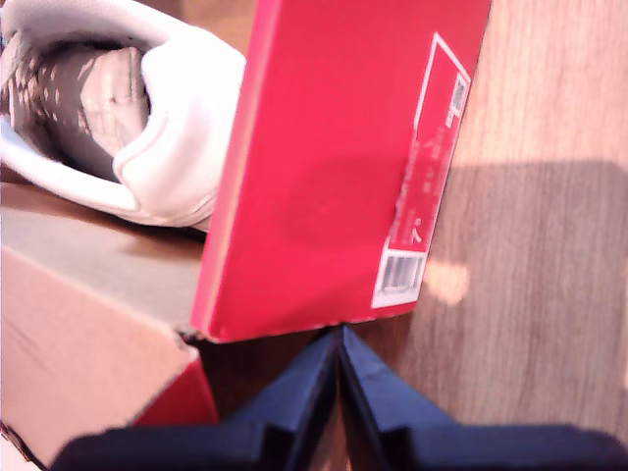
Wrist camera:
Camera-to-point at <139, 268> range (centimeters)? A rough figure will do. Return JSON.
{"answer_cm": 13}
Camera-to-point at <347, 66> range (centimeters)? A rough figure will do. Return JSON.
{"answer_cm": 10}
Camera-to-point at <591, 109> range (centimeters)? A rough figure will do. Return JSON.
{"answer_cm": 15}
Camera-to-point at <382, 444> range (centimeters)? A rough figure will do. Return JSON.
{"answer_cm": 7}
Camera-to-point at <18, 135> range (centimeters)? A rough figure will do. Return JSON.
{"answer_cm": 18}
